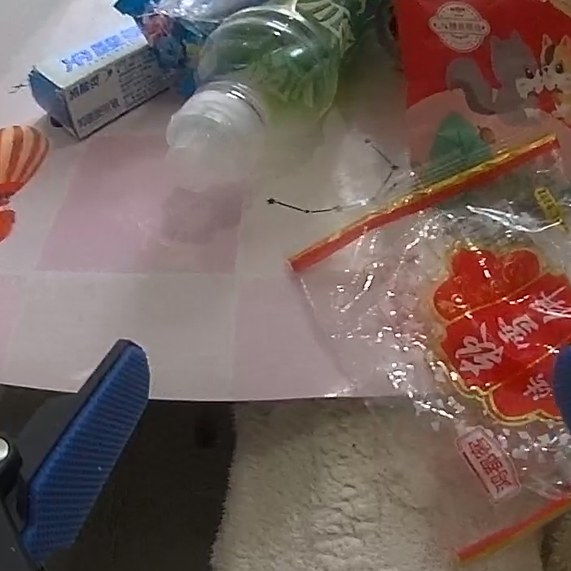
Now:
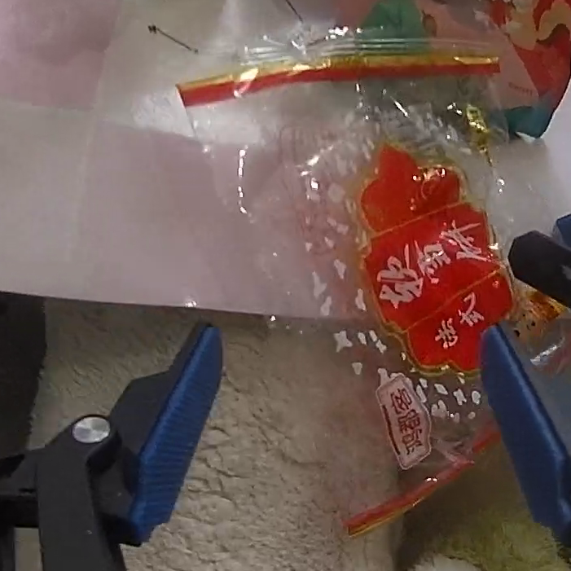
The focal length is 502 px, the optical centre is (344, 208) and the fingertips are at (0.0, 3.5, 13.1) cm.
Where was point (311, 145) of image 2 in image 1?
[394, 269]
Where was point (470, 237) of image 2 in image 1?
[561, 300]
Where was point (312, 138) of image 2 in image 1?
[395, 263]
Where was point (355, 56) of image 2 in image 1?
[417, 191]
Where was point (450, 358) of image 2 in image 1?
[539, 408]
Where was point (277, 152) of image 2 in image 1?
[366, 283]
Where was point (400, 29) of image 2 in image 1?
[461, 149]
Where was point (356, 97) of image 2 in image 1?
[430, 219]
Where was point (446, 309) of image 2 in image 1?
[535, 367]
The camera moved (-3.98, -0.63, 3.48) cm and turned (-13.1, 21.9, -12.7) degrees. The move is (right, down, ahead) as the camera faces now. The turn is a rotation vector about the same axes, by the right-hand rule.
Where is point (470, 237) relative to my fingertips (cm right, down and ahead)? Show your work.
In image 1: (561, 300)
Lens distortion: noticeable, but triangulation still works here
With the camera's turn undone = (561, 300) rotated by (13.1, -21.9, 12.7) degrees = (345, 202)
Shift in x = 345 - 470 = -125 px
Pixels from centre = 345 - 344 = 1 px
Depth = (focal length * move right - pixels from centre * move ahead) / shift = (502 * (-3.98) - 1 * 3.48) / (-125) = (-1997.96 - 3.48) / (-125) = -2001.44 / (-125) = 16.0 cm
Right of the camera = (x - centre x) * depth / focal length = (470 - 344) * 16.0 / 502 = 4.0 cm
Down from the camera = (y - centre y) * depth / focal length = (237 - 208) * 16.0 / 502 = 0.9 cm
Offset = (right, down, depth) - fingertips = (4.0, 0.9, 16.0) - (0.0, 3.5, 13.1) = (4.0, -2.6, 2.9) cm
Between the fingers? no
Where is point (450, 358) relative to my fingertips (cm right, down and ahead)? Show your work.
In image 1: (539, 408)
Lens distortion: too large to triangulate
Estimated depth ~ 13.3 cm
Right of the camera ~ 2.9 cm
Down from the camera ~ 4.2 cm
Offset = (right, down, depth) - fingertips = (2.9, 4.2, 13.3) - (0.0, 3.5, 13.1) = (2.9, 0.7, 0.2) cm
Between the fingers? maybe
